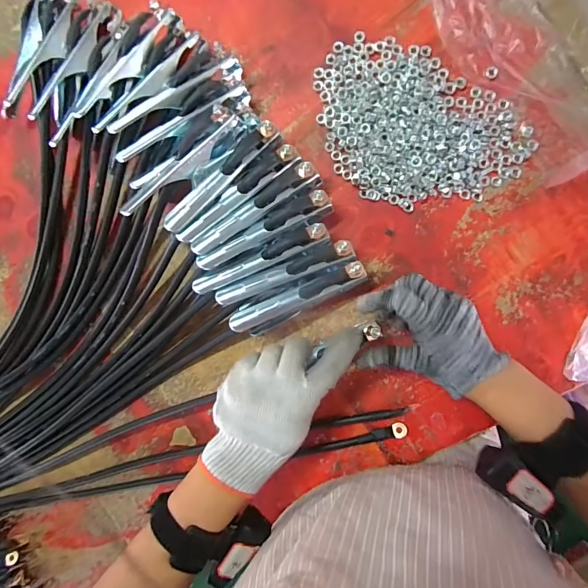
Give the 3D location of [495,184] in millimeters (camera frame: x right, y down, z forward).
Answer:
(196, -107, 364)

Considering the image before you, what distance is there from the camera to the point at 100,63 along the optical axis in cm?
37.8

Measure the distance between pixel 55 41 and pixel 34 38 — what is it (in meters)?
0.026

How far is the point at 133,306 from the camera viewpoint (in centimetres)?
42.3

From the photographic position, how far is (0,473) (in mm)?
469

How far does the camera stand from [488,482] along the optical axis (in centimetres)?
32.0

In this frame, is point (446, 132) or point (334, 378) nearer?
point (334, 378)

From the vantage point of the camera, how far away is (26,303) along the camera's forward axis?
0.445 metres

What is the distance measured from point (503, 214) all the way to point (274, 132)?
0.234 metres

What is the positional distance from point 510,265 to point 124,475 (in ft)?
1.628

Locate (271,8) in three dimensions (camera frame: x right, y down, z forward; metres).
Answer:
(-0.023, -0.288, 0.383)

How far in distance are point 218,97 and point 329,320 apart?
0.804 feet

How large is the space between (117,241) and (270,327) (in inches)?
7.60

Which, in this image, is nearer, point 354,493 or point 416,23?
point 354,493

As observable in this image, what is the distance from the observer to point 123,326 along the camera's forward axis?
429 mm

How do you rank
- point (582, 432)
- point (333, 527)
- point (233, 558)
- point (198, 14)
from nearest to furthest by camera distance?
1. point (333, 527)
2. point (582, 432)
3. point (233, 558)
4. point (198, 14)

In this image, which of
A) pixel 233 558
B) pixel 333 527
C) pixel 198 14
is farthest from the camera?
pixel 198 14

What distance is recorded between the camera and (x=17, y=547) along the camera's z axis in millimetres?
466

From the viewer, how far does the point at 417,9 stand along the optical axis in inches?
14.10

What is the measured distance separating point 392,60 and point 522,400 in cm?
33.5

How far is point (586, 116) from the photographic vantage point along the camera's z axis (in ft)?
1.154

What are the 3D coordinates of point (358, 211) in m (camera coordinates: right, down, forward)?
(0.066, -0.084, 0.384)
